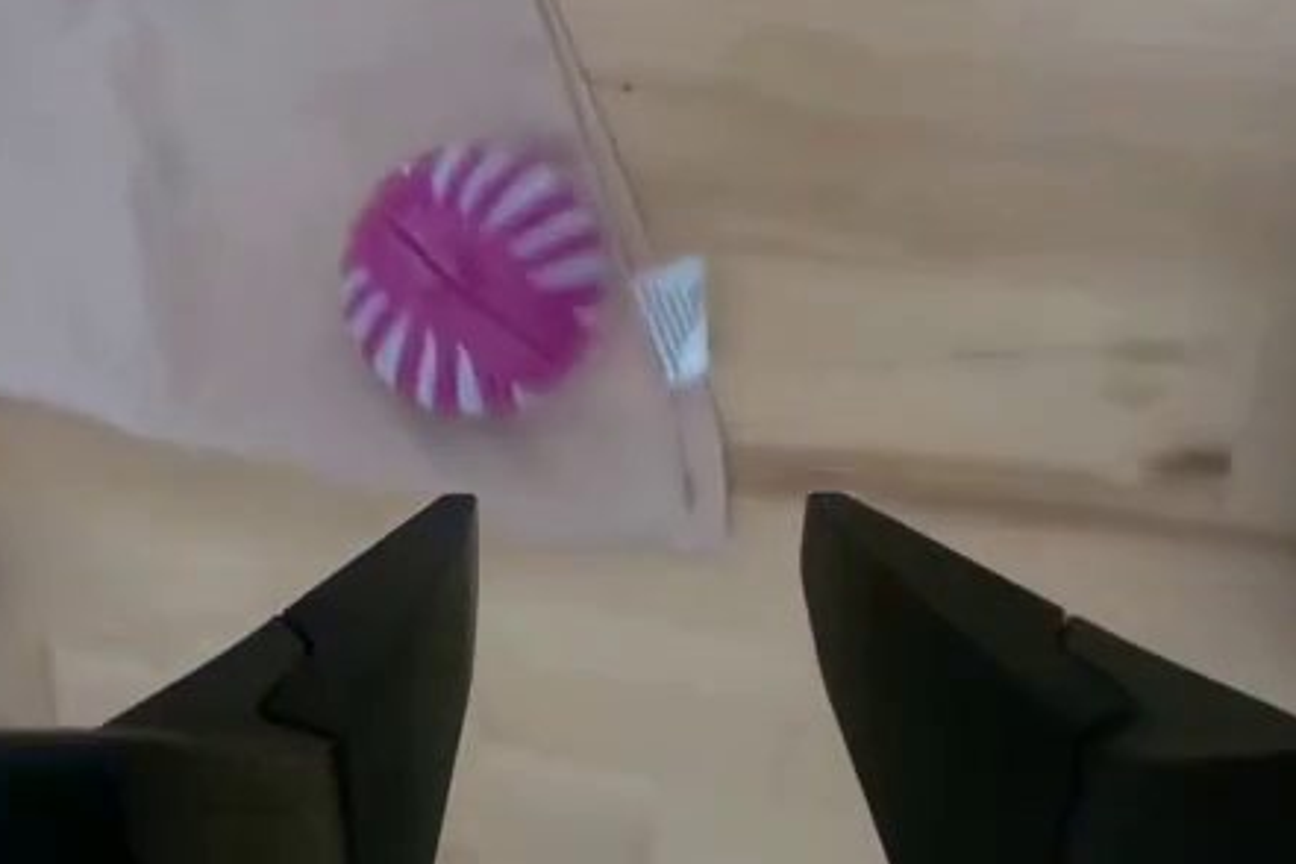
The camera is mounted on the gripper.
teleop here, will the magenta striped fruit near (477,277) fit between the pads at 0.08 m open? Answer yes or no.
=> yes
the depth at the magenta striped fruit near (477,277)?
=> Approximately 7 in.
